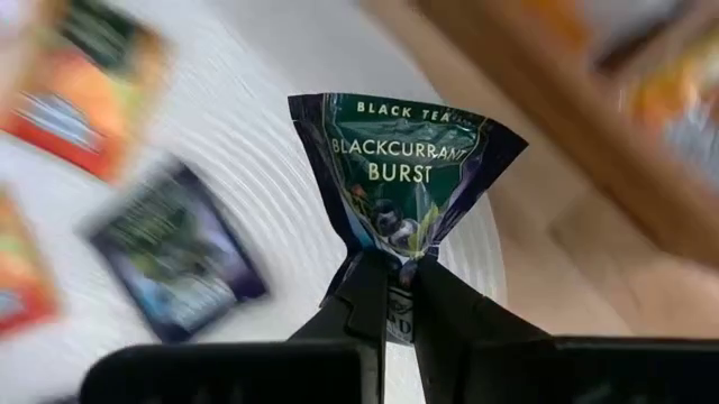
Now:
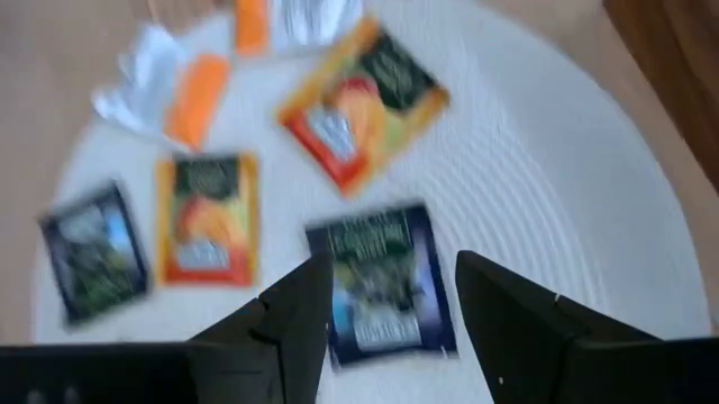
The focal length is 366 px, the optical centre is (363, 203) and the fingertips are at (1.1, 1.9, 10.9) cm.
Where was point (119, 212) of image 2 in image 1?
out of view
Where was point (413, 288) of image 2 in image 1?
[210, 250]
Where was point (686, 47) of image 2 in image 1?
out of view
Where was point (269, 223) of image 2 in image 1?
[52, 243]
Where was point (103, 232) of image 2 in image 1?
out of view
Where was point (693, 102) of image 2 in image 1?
out of view
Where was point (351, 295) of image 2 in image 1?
[155, 281]
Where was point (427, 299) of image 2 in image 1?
[227, 255]
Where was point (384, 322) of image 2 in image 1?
[192, 293]
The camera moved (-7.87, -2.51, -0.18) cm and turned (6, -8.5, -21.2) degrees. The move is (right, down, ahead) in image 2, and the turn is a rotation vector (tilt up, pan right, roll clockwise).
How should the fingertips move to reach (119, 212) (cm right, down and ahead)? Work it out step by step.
In image 1: out of view, so can't triangulate
Depth ≈ 22.7 cm
Right of the camera ≈ -15.3 cm
Down from the camera ≈ 0.6 cm
Offset = (right, down, depth) - fingertips = (-15.3, 0.6, 22.7) - (1.1, 1.9, 10.9) = (-16.4, -1.3, 11.8) cm
Between the fingers? no
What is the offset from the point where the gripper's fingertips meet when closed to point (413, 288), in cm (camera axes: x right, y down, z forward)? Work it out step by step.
In image 1: (210, 250)
Lens distortion: small
Without the rotation = (210, 250) rotated by (-6, 8.5, 21.2) degrees = (255, 238)
Parallax in x = 255 - 413 = -158 px
Pixels from centre = 255 - 363 = -108 px
Depth = (focal length · move right - pixels from centre · move ahead) / parallax = (366 · (-7.87) - (-108) · (-0.18)) / (-158) = (-2880.42 - 19.44) / (-158) = -2899.86 / (-158) = 18.4 cm
Right of the camera = (x - centre x) · depth / focal length = (413 - 363) · 18.4 / 366 = 2.5 cm
Down from the camera = (y - centre y) · depth / focal length = (288 - 203) · 18.4 / 366 = 4.3 cm
Offset = (right, down, depth) - fingertips = (2.5, 4.3, 18.4) - (1.1, 1.9, 10.9) = (1.4, 2.4, 7.5) cm
Between the fingers? no
